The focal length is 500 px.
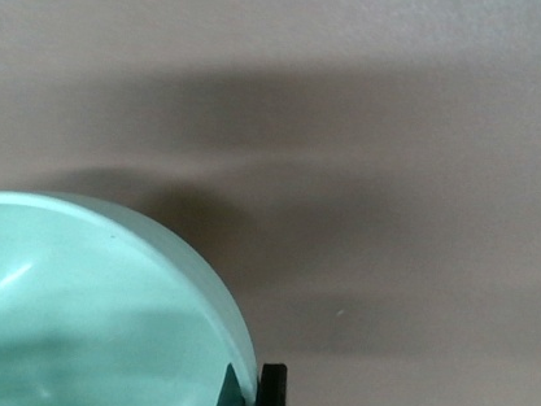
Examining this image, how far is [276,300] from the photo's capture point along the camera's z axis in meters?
0.207

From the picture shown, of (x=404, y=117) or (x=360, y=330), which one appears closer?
(x=404, y=117)

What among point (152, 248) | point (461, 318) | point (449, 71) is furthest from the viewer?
point (461, 318)

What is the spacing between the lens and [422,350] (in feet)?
0.661

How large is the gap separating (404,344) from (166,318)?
0.095 meters

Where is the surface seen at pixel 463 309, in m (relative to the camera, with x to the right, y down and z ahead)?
(0.076, 0.042, 0.192)

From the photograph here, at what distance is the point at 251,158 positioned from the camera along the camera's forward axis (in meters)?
0.190

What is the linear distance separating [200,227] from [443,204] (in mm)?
94

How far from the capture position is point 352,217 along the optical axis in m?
0.190

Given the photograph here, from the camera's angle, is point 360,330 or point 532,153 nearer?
point 532,153

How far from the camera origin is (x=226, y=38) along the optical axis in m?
0.178

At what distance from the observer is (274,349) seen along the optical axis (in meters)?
0.215

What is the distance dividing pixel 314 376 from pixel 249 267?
0.057m

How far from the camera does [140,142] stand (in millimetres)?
197

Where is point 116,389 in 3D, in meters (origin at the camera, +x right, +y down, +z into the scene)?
(-0.059, 0.072, 0.194)

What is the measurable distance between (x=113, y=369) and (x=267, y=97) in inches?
4.65

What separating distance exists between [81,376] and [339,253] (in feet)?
0.361

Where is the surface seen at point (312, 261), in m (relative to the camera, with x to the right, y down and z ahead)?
(0.017, 0.023, 0.199)

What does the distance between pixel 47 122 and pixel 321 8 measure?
116mm

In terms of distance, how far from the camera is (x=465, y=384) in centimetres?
20.2

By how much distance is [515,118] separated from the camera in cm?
16.8

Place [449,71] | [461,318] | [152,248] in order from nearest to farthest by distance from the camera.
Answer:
[152,248] < [449,71] < [461,318]
